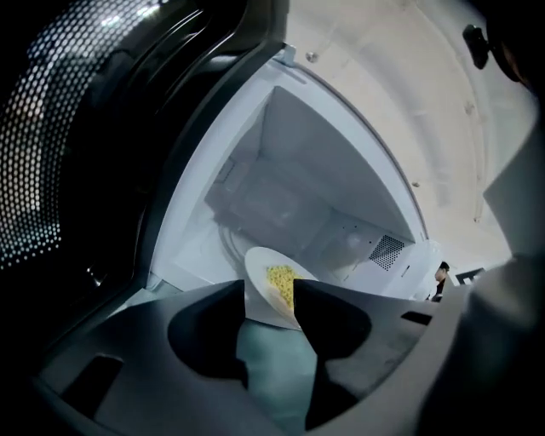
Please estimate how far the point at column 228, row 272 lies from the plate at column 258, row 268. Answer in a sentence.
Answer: It comes to 1.5 inches.
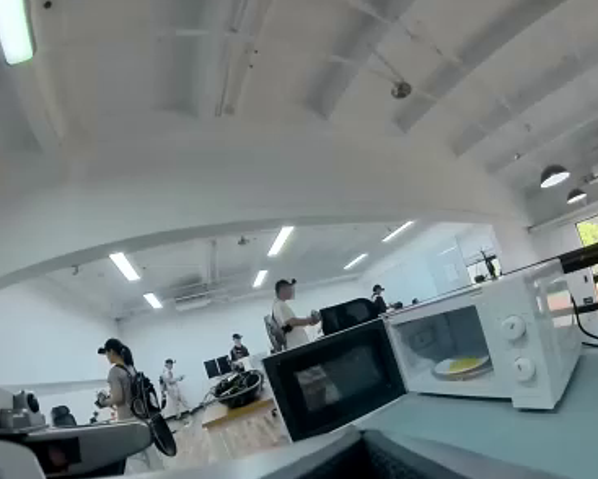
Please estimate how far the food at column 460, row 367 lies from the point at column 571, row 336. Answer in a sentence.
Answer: It comes to 11.2 inches.
